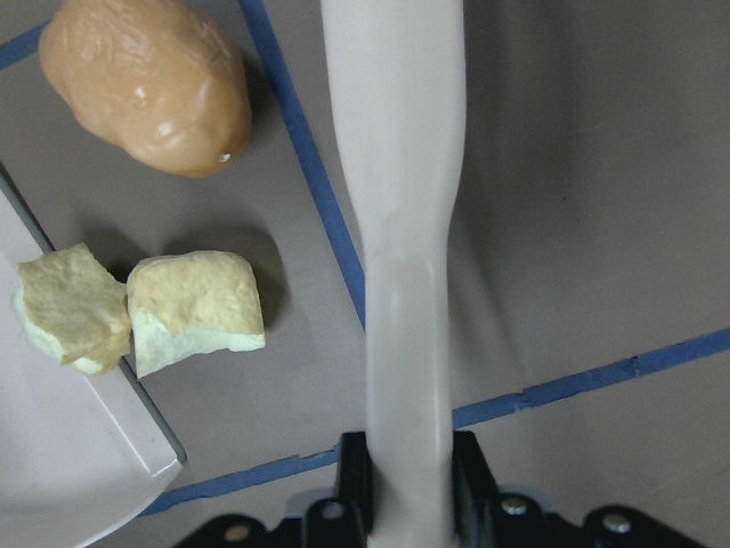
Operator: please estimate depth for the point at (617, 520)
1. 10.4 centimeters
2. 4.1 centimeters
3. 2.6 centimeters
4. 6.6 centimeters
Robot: 1
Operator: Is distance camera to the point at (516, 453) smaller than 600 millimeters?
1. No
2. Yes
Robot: 2
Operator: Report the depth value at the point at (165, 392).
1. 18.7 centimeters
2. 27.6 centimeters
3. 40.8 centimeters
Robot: 2
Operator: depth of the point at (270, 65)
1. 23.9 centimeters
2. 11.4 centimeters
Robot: 1
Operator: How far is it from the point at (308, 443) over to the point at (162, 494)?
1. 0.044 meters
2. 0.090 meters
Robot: 2
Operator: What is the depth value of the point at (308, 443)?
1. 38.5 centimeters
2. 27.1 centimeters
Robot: 2
